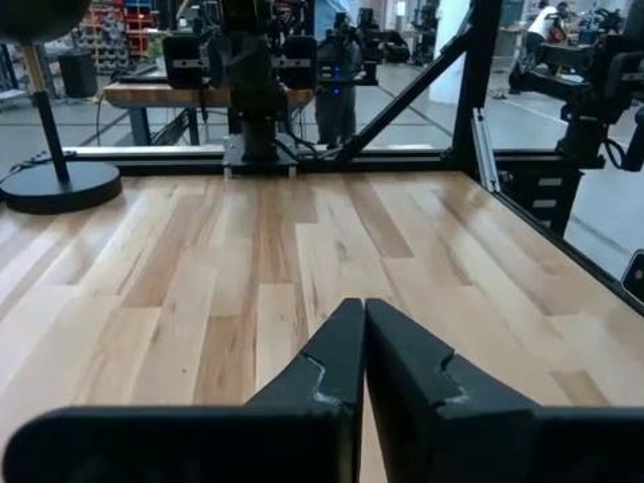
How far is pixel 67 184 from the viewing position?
624mm

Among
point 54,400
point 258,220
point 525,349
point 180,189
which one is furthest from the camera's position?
point 180,189

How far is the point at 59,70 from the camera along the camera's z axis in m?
5.098

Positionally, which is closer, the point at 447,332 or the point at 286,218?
the point at 447,332

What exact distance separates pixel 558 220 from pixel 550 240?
346mm

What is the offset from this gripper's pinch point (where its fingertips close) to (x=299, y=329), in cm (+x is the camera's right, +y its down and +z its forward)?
(-3.2, 5.8, 27.7)

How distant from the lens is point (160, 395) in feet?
1.037

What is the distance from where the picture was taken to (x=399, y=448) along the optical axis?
0.075 m

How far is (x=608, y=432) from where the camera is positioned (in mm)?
35

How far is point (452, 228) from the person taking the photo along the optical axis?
1.890 ft

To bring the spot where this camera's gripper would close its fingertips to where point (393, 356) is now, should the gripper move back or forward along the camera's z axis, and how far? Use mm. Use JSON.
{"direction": "back", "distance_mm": 33}

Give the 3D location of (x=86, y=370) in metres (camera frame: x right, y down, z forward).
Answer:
(-0.181, 0.100, 0.336)

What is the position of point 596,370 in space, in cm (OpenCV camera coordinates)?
(22.2, 10.5, 34.3)

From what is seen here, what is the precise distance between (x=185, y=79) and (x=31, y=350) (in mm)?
451

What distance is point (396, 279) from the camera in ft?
1.509

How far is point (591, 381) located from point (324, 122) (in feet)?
1.771

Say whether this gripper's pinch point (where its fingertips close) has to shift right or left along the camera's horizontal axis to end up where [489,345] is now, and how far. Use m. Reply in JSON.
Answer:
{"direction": "right", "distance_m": 0.132}

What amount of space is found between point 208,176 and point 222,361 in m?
0.466

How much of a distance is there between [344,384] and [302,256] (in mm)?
439

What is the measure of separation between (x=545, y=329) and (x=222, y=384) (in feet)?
0.942

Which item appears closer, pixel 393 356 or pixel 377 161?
pixel 393 356

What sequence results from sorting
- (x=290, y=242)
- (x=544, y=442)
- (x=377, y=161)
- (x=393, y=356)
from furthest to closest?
(x=377, y=161) → (x=290, y=242) → (x=393, y=356) → (x=544, y=442)

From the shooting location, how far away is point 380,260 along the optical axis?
0.495 metres

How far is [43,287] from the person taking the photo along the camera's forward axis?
0.437m

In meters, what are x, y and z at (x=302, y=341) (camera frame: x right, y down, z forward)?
(-0.016, 0.085, 0.371)

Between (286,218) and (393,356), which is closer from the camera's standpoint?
(393,356)

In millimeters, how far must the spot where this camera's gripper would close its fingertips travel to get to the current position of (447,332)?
300
